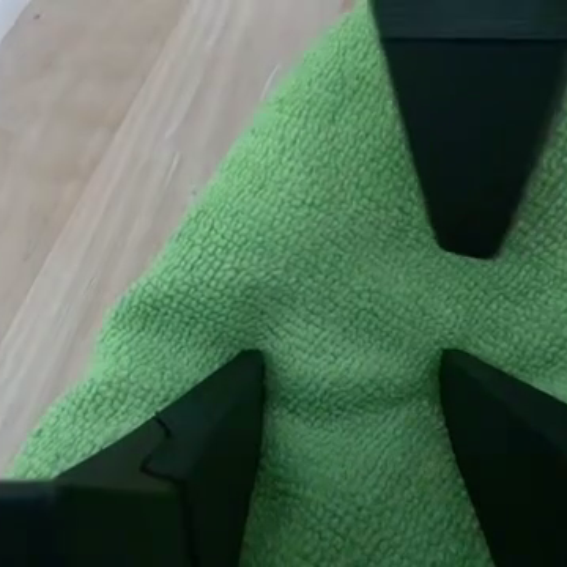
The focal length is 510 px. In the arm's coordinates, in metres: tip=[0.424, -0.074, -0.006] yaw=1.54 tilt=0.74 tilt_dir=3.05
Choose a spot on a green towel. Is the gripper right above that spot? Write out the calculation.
Green towel: at (344, 426)
Going straight down, the gripper lands at: (355, 377)
Gap right in the picture ≈ -0.004 m
Gap up in the picture ≈ -0.010 m
Picture right, in the arm's axes = (cos(yaw), sin(yaw)) = (cos(1.54), sin(1.54)) = (0.031, 1.000)
Picture up, in the arm's axes = (-sin(yaw), cos(yaw)) = (-1.000, 0.031)
Move = gap right * picture right + gap up * picture up = -0.004 * (0.031, 1.000) + (-0.010) * (-1.000, 0.031) = (0.010, -0.004) m
New position = tip + move = (0.424, -0.074) + (0.010, -0.004) = (0.434, -0.078) m
Length of the move = sqrt(0.010^2 + (-0.004)^2) = 0.011 m
Lined up (within 0.02 m)? 0.011 < 0.02, so yes
